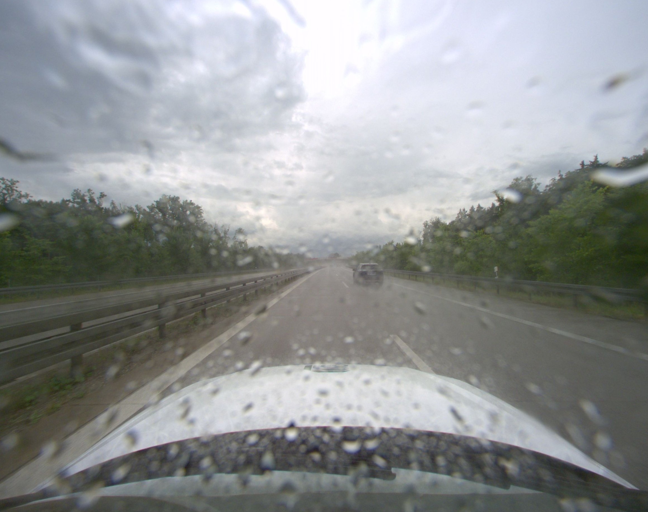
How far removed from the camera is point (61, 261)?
19239mm

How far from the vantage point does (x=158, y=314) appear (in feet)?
17.1

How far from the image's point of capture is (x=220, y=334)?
5892 millimetres

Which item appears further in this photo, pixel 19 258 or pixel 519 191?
pixel 519 191

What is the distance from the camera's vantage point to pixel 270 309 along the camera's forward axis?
9.29 meters

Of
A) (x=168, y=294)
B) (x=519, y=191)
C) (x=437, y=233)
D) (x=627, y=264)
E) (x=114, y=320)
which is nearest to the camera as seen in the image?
(x=114, y=320)

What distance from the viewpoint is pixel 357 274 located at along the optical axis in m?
16.6

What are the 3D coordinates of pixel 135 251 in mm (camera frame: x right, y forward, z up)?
(-19278, 27625, 437)

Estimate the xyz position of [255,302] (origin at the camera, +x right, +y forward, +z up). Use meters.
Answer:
(-2.87, 11.32, -1.94)

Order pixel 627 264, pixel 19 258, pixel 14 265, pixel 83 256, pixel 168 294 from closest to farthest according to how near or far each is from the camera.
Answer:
pixel 168 294, pixel 627 264, pixel 14 265, pixel 19 258, pixel 83 256

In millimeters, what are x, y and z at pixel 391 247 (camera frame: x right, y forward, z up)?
(12396, 50218, 1409)

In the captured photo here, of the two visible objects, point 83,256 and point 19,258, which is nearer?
point 19,258

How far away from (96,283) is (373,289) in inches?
751

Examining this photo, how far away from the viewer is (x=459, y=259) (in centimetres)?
2298

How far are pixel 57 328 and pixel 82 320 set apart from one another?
32cm

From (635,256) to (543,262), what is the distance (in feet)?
11.3

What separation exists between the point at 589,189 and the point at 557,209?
1.59m

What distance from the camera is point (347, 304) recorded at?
1008 centimetres

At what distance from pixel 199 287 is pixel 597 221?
654 inches

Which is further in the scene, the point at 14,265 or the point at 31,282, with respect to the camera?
the point at 31,282

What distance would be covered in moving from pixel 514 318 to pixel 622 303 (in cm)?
501

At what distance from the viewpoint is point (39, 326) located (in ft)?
10.6

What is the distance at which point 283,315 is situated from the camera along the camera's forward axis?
7.98 m
